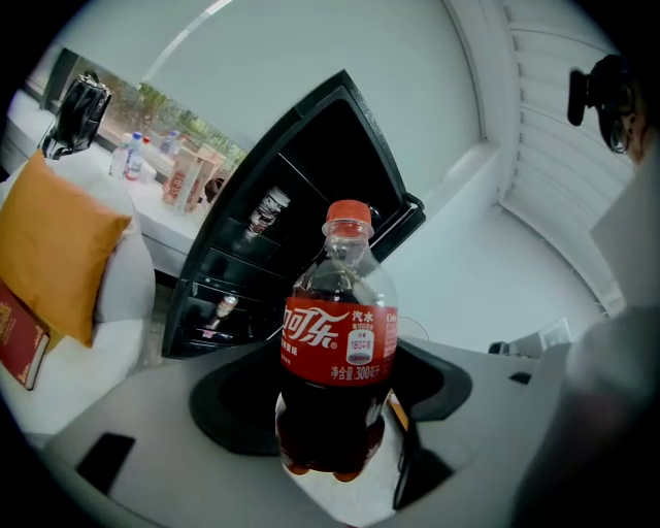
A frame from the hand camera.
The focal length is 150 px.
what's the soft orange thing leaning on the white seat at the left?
it's a cushion.
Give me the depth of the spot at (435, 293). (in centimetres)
157.4 cm
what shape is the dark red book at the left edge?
rectangular
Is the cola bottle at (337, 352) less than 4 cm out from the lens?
no
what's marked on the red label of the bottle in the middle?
white chinese writing
